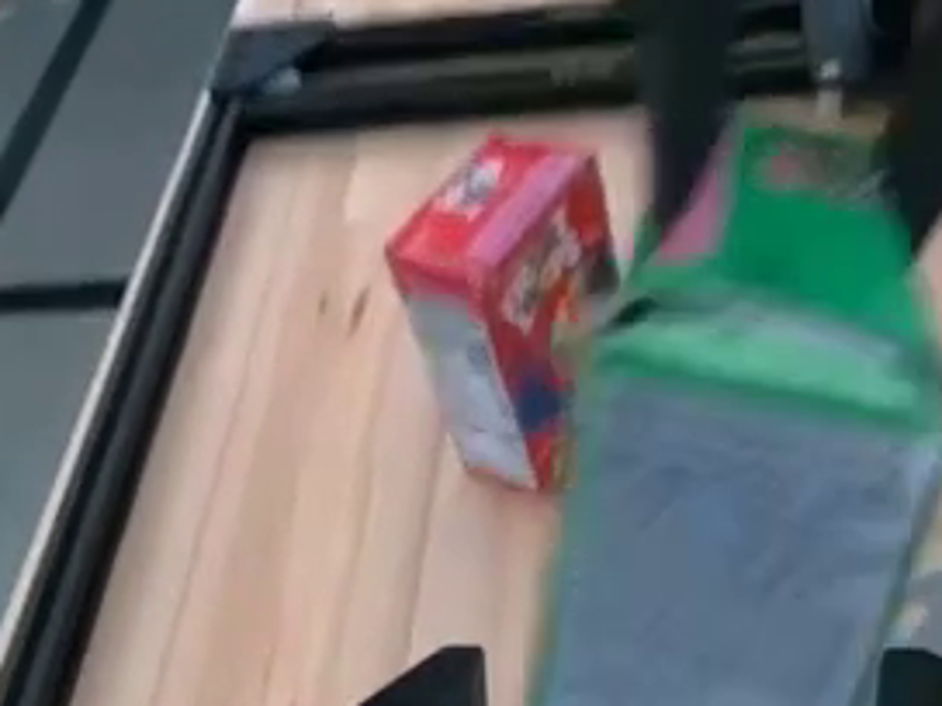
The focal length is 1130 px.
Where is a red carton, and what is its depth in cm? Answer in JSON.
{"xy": [496, 257], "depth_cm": 36.2}
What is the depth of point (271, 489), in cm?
47.4
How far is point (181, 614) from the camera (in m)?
0.444
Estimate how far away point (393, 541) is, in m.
0.451
